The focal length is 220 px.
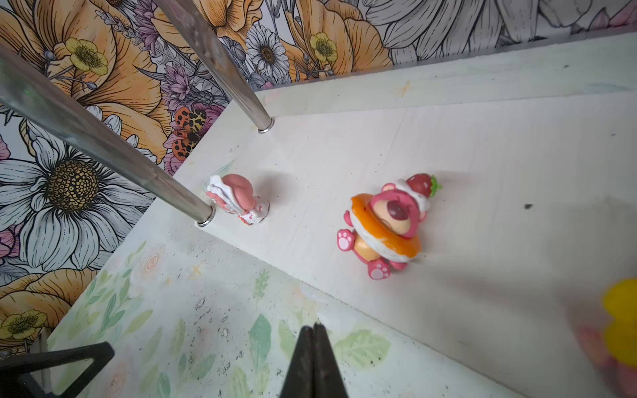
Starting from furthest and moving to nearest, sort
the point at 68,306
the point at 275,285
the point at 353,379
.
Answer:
the point at 68,306 > the point at 275,285 > the point at 353,379

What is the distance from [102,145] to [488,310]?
1.073 ft

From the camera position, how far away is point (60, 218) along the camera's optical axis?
0.48 m

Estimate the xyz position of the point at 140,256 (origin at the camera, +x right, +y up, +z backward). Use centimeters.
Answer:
(-35.3, -8.8, -46.0)

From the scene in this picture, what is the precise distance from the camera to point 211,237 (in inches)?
15.23

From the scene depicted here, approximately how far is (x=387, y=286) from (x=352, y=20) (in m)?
0.44

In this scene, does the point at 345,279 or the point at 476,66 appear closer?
the point at 345,279

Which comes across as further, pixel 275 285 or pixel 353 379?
pixel 275 285

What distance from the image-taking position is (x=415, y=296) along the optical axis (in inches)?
5.81

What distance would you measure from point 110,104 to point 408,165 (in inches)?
25.61

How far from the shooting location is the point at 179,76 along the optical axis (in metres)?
0.60

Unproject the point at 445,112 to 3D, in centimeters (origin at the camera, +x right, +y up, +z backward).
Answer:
(12.6, 8.6, -21.1)

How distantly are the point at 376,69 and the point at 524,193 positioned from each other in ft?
1.29

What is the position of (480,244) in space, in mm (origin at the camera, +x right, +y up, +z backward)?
(110, -21, -146)

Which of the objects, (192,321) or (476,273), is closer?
(476,273)

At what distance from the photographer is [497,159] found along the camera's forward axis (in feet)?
0.55

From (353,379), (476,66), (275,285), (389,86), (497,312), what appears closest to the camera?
(497,312)

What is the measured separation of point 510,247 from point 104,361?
339mm

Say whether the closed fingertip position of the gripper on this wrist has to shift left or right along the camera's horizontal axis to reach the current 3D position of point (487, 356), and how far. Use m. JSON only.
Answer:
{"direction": "right", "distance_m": 0.095}

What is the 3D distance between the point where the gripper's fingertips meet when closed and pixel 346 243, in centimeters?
7.4

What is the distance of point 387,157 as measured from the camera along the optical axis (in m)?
0.22

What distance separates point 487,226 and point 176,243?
18.53 inches

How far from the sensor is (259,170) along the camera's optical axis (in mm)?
303

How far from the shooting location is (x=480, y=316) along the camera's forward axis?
0.421 feet

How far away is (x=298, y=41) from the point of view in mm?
485

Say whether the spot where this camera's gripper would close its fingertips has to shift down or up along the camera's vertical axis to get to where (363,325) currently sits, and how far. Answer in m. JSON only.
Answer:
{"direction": "down", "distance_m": 0.052}

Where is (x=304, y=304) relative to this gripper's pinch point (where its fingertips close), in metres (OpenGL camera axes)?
(-0.007, -0.048, -0.156)
